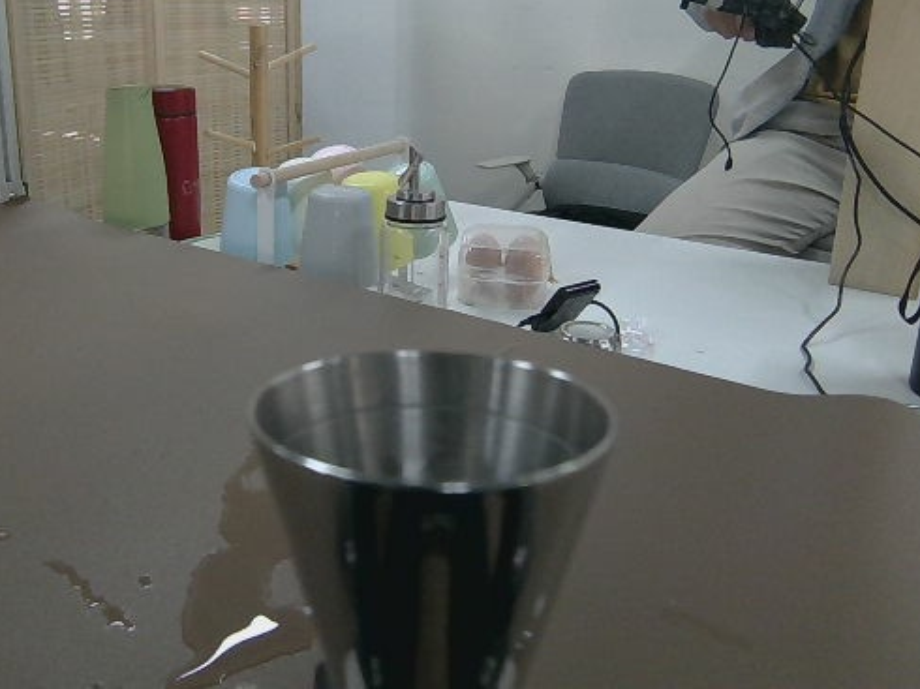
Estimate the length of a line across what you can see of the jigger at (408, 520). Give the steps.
Real span ~ 7.5 cm
Edge pixels: (282, 520), (582, 520)
Apparent span = 582 - 282 = 300 px
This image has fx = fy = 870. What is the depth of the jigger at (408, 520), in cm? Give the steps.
Distance from the camera = focal length * real span / apparent span = 870 * 7.5 / 300 = 21.8 cm
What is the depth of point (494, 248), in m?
0.987
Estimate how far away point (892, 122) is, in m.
0.962
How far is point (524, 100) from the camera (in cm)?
255.3
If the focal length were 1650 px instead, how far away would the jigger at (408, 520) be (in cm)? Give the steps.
Distance from the camera = focal length * real span / apparent span = 1650 * 7.5 / 300 = 41.2 cm
